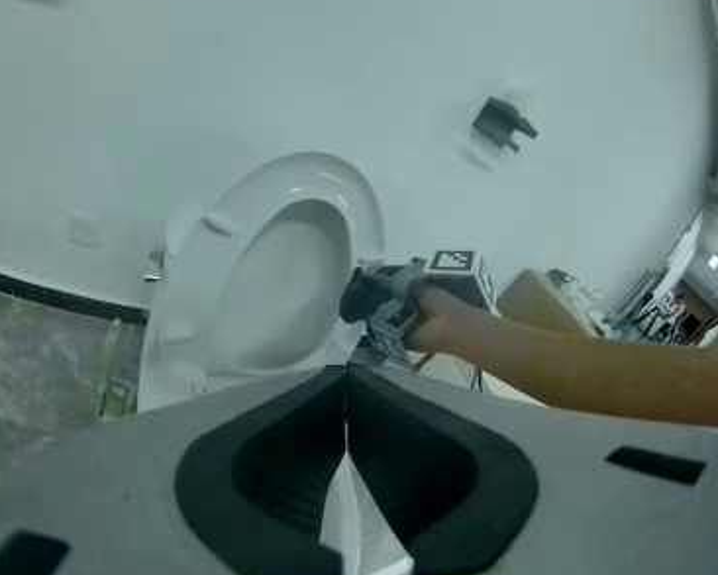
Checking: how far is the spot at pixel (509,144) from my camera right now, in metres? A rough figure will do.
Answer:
I'd say 0.77 metres.
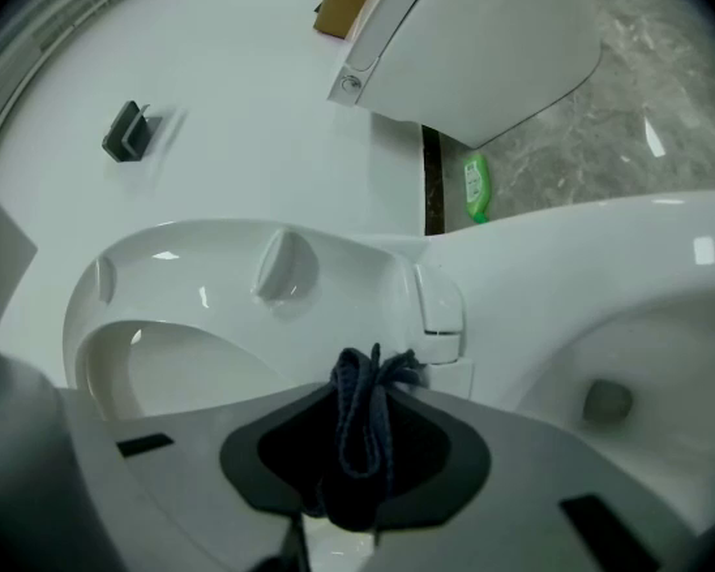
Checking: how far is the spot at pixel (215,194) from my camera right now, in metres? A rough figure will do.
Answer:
I'd say 0.42 metres.
